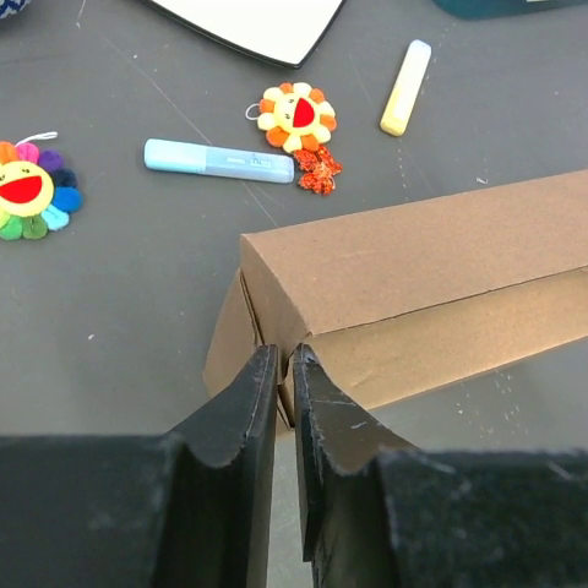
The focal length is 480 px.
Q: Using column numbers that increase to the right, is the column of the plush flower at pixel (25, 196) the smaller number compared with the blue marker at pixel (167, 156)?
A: yes
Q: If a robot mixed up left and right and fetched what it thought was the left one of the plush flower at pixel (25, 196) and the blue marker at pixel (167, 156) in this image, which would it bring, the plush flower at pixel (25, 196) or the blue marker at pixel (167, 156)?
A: the blue marker
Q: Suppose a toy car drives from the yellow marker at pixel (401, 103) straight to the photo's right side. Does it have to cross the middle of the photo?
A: no
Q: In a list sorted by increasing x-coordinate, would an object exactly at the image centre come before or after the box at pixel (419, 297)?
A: before
